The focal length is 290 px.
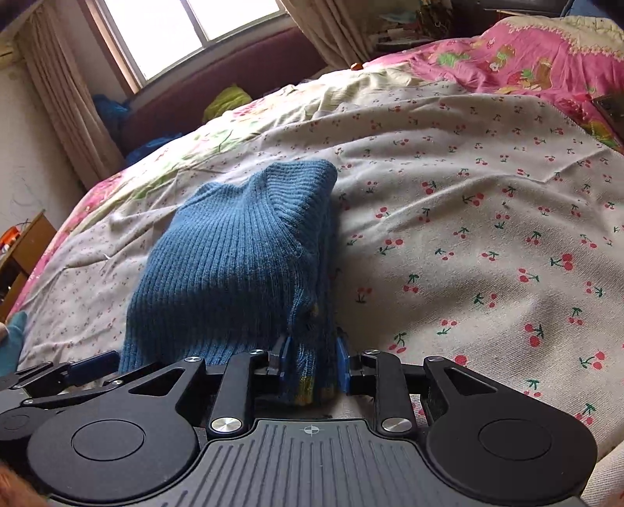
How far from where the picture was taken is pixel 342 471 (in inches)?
1.75

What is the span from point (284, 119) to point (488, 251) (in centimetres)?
49.1

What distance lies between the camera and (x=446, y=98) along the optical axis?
30.0 centimetres

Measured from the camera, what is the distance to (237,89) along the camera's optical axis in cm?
161.4

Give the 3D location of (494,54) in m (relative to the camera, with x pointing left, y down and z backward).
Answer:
(-0.380, -0.449, -0.392)

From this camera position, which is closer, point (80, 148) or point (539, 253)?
point (539, 253)

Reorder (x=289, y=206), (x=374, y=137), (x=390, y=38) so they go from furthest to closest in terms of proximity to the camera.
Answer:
(x=390, y=38), (x=374, y=137), (x=289, y=206)

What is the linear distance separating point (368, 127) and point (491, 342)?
12.59 inches

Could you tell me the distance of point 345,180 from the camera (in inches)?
10.78

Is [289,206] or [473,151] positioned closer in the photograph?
[289,206]

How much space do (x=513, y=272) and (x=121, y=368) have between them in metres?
0.278

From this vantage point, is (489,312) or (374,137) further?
(374,137)

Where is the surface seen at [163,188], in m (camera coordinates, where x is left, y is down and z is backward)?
(0.300, -0.162, -0.518)

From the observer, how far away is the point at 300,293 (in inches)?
6.40

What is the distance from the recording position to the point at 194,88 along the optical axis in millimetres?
1641

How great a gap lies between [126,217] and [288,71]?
5.505 ft

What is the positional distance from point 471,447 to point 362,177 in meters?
0.248

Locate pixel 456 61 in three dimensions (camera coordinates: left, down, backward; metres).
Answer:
(-0.314, -0.454, -0.458)

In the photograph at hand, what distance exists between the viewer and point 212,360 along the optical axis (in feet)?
0.529

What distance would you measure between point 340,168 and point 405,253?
15.7cm

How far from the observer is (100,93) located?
159.0cm

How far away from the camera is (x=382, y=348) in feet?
0.523

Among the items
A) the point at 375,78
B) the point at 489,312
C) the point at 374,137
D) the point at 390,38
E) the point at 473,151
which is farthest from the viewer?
the point at 390,38
